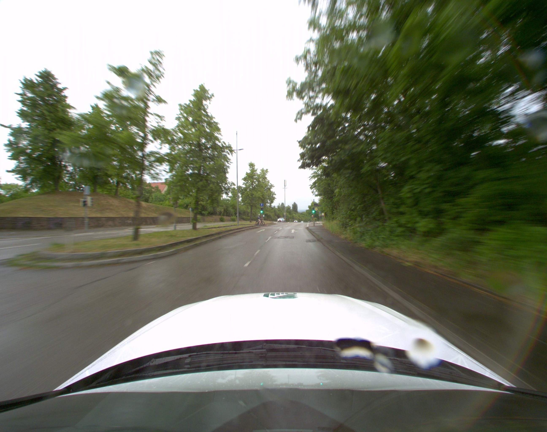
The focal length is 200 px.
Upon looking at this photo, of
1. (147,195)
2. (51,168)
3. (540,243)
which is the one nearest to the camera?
(540,243)

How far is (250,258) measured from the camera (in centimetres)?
727

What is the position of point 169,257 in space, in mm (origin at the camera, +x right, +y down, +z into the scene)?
(-3985, 1562, 7545)

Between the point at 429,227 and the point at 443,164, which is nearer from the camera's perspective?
the point at 443,164

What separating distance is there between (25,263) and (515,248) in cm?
1216

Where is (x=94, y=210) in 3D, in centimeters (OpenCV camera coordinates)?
(-2184, -50, 2444)

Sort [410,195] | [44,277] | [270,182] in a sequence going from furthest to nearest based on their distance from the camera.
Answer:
1. [270,182]
2. [410,195]
3. [44,277]

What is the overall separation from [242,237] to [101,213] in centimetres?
2086

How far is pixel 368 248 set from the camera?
7.77 meters

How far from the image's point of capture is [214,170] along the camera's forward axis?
14484 mm

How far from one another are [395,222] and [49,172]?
41293 mm

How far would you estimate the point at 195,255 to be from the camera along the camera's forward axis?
25.3 ft

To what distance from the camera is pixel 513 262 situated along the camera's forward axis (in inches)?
136

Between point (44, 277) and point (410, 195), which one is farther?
point (410, 195)

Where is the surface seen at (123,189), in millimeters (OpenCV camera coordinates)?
(-27095, -4341, 36127)

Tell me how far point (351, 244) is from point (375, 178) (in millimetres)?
3570

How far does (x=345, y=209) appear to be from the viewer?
15.6 metres

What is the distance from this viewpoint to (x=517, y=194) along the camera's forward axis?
4.10m

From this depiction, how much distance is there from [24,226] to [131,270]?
72.6 feet

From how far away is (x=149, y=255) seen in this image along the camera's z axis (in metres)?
7.25

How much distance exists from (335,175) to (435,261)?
877 cm

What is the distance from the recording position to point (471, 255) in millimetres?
4538

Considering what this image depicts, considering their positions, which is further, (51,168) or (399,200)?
(51,168)
